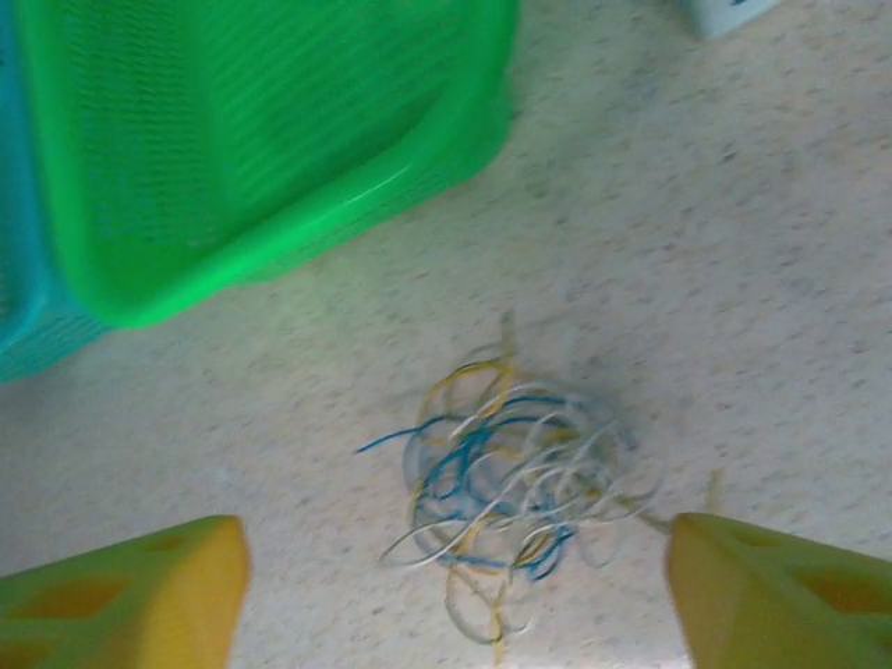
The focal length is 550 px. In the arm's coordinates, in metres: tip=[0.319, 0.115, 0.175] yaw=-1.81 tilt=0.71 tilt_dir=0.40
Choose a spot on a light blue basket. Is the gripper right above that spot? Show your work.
Light blue basket: pixel (45, 326)
Going straight down, the gripper lands at: (627, 446)
Offset right in the image ≈ -0.297 m
Offset up in the image ≈ 0.064 m
Image right, in the arm's axes = (cos(yaw), sin(yaw)) = (cos(-1.81), sin(-1.81)) = (-0.237, -0.972)
Image up, in the arm's axes = (-sin(yaw), cos(yaw)) = (0.972, -0.237)
Move = offset right × image right + offset up × image up = -0.297 × (-0.237, -0.972) + 0.064 × (0.972, -0.237) = (0.133, 0.274) m
New position = tip + move = (0.319, 0.115) + (0.133, 0.274) = (0.452, 0.389) m
Distance to move = √(0.133² + 0.274²) = 0.305 m
Lined up (within 0.02 m)? 0.305 ≥ 0.02, so no
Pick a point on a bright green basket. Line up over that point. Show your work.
Bright green basket: pixel (225, 138)
Going straight down, the gripper lands at: (627, 446)
Offset right in the image ≈ -0.248 m
Offset up in the image ≈ 0.194 m
Image right, in the arm's axes = (cos(yaw), sin(yaw)) = (cos(-1.81), sin(-1.81)) = (-0.237, -0.972)
Image up, in the arm's axes = (-sin(yaw), cos(yaw)) = (0.972, -0.237)
Move = offset right × image right + offset up × image up = -0.248 × (-0.237, -0.972) + 0.194 × (0.972, -0.237) = (0.247, 0.195) m
New position = tip + move = (0.319, 0.115) + (0.247, 0.195) = (0.566, 0.310) m
Distance to move = √(0.247² + 0.195²) = 0.315 m
Lined up before moving (within 0.02 m)? 0.315 ≥ 0.02, so no
